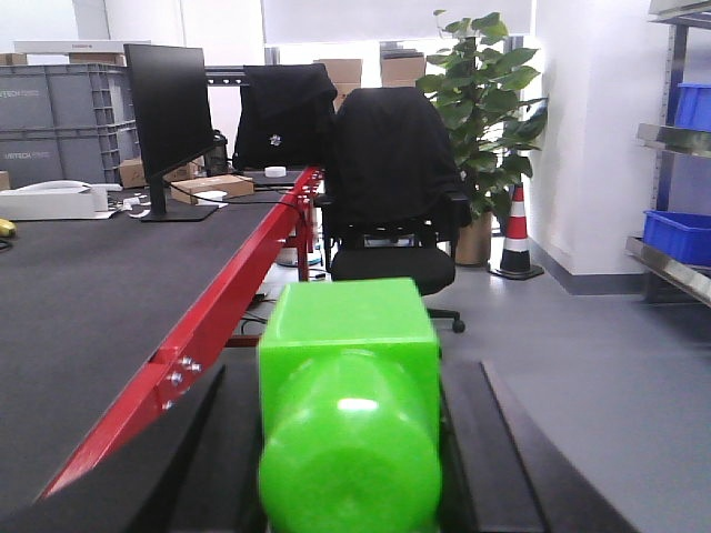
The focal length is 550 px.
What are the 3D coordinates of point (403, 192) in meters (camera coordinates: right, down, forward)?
(0.255, -0.209, 2.378)

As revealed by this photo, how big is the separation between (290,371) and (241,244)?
122.9 cm

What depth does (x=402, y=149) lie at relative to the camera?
2375 mm

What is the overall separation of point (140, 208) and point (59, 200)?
0.22 m

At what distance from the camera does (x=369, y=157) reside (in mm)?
2369

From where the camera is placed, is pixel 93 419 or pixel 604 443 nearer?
pixel 93 419

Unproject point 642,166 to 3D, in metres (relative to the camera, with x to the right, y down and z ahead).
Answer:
(1.355, -0.344, 2.582)

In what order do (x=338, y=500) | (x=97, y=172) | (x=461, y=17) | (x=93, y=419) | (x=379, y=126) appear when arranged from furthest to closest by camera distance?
(x=461, y=17) > (x=379, y=126) > (x=97, y=172) > (x=93, y=419) > (x=338, y=500)

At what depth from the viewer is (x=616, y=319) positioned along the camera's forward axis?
2507 mm

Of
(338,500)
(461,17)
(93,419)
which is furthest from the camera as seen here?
(461,17)

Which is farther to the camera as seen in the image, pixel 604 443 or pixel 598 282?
pixel 598 282

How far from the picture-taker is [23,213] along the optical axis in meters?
1.61

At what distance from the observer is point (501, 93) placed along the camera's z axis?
2842 mm

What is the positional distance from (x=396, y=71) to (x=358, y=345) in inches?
121.81

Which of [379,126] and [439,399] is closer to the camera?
[439,399]

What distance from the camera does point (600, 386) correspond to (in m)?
2.00

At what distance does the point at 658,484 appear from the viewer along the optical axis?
153.8cm

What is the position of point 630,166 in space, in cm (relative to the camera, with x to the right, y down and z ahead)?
(130.4, -34.5, 258.7)

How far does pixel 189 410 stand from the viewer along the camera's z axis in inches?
3.76

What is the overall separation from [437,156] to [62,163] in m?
1.43

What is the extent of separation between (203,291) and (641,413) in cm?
154.3

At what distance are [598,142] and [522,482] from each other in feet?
9.14

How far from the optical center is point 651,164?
101.39 inches
